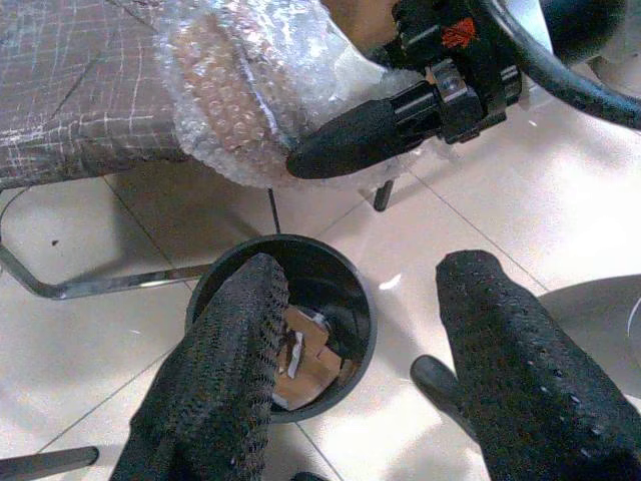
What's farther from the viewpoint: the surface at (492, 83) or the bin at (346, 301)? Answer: The bin at (346, 301)
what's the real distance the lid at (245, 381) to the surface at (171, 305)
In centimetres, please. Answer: Not found
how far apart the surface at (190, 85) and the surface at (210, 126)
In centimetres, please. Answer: 1.9 cm
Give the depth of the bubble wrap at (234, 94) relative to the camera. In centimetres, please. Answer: 17.7 cm
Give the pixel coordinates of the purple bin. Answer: Not in view
